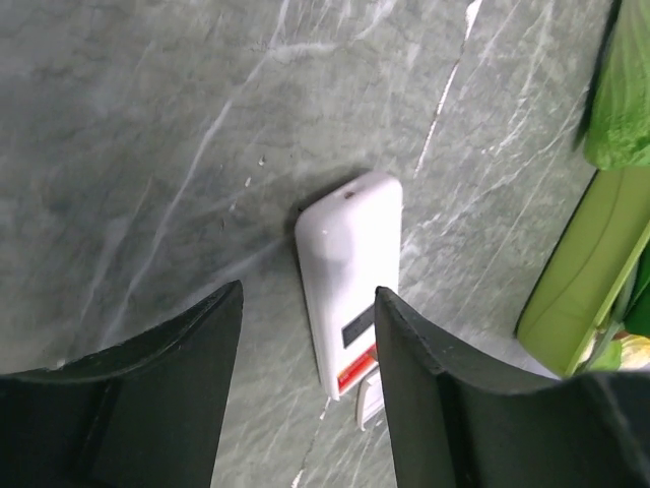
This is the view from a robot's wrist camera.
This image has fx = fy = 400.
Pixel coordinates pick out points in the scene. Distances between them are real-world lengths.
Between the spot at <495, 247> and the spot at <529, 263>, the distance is 124 mm.
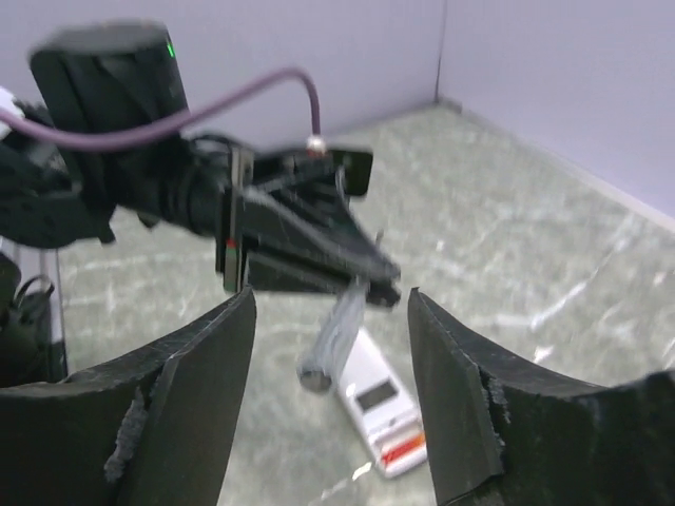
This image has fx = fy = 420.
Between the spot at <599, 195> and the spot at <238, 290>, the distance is 580 mm.
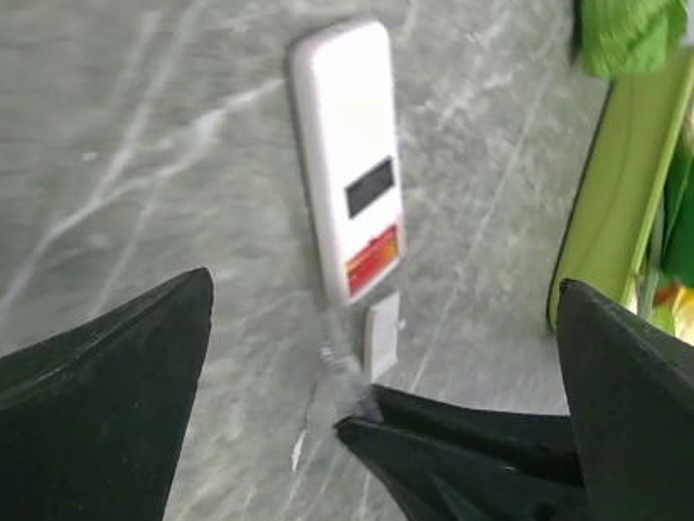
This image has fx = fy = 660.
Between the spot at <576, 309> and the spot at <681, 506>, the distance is 52 mm.
